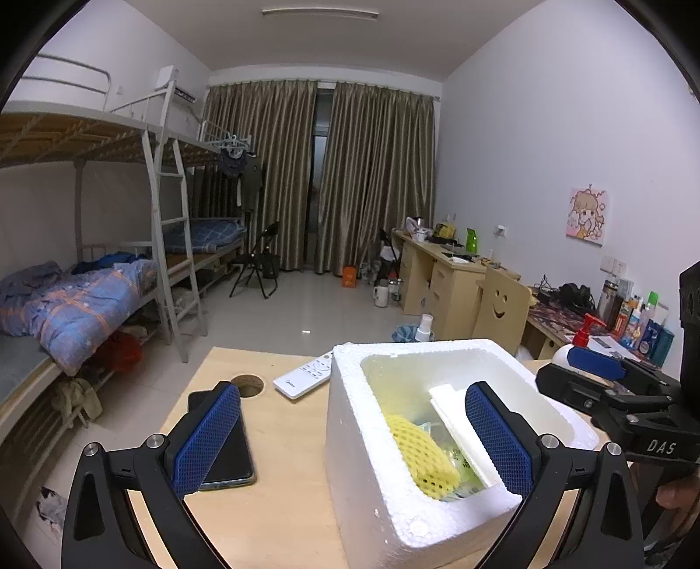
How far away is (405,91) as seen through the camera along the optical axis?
2.84 m

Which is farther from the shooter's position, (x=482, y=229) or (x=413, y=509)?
(x=482, y=229)

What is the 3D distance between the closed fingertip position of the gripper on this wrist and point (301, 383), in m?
0.29

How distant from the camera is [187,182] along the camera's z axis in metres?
2.94

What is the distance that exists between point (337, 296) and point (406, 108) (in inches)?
108.31

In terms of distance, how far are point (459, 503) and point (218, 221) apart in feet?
11.89

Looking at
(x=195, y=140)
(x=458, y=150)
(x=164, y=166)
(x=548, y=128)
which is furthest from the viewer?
(x=458, y=150)

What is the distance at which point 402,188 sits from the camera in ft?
11.00

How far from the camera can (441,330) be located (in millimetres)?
1779

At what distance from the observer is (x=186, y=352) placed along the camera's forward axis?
1.60 meters

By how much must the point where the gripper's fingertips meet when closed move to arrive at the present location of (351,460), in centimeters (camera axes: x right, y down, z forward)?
(0.0, 6.9, 2.9)

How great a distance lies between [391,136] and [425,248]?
2026 mm

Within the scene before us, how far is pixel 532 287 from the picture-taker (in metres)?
1.23

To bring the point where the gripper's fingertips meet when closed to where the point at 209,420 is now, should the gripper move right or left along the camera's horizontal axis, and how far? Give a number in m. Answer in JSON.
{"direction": "left", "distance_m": 0.051}

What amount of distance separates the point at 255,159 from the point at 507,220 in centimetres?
292.3

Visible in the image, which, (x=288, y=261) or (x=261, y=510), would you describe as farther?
(x=288, y=261)

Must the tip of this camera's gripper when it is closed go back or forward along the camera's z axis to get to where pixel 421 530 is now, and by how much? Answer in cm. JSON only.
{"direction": "back", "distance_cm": 4.7}

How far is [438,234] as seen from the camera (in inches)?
109.04

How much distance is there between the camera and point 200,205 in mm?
3198

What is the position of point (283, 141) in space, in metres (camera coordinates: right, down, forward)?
(-0.900, -2.160, 3.009)

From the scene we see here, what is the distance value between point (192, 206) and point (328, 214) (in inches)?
78.30

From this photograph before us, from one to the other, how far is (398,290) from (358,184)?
1537 mm

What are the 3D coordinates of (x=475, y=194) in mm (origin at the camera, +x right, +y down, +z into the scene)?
(1221, -1087, 2302)

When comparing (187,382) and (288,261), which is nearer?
(187,382)

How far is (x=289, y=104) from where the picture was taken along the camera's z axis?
281.6 centimetres

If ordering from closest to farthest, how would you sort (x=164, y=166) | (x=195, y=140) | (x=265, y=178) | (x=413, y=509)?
(x=413, y=509) < (x=195, y=140) < (x=164, y=166) < (x=265, y=178)

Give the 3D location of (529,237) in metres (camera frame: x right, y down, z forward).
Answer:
(1.247, -0.474, 1.559)
